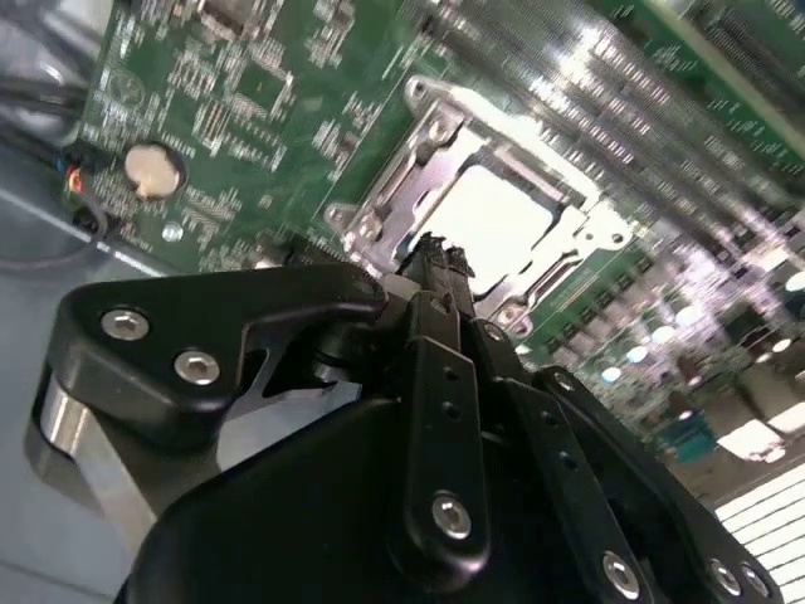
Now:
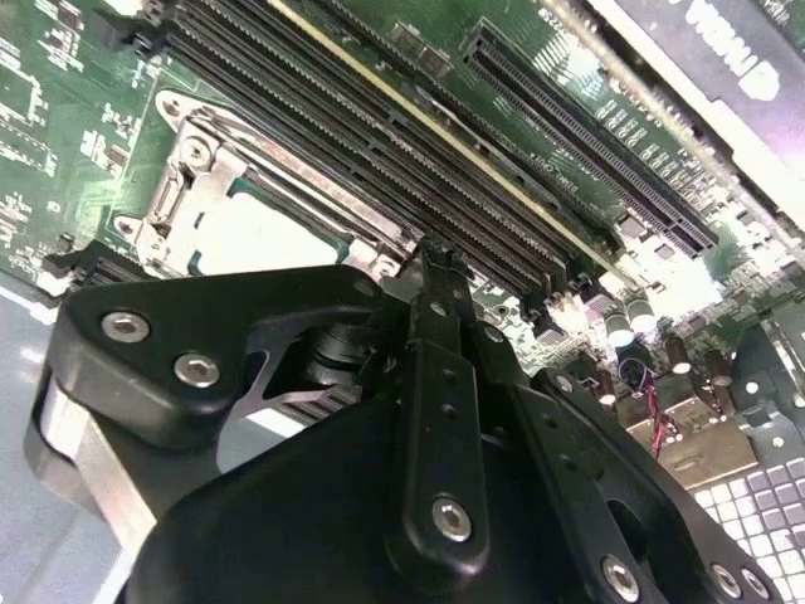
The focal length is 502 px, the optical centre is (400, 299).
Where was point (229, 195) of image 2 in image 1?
[461, 171]
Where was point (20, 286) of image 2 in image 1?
hidden
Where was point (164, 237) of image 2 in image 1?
[380, 220]
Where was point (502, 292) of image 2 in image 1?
[689, 247]
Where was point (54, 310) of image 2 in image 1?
hidden
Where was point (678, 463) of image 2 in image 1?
out of view
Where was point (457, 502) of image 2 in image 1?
on the gripper
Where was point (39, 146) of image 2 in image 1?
[271, 142]
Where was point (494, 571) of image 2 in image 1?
on the gripper
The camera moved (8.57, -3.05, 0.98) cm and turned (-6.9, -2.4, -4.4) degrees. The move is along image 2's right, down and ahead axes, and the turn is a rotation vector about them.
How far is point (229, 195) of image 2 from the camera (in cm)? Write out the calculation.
Match in image 1: (461, 171)
Lens distortion: small
With the camera's turn undone = (461, 171) rotated by (6.9, 2.4, 4.4) degrees = (498, 109)
Shift in x = 498 − 229 = 269 px
Pixels from centre = 498 − 400 = 98 px
Depth = (focal length × move right − pixels from centre × move ahead) ÷ shift = (502 × 8.57 − 98 × 0.98) ÷ 269 = (4302.14 − 96.04) ÷ 269 = 4206.1 ÷ 269 = 15.6 cm
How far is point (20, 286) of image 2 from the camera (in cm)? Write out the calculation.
Match in image 1: hidden, so can't triangulate
Depth by eye ≈ 20.8 cm
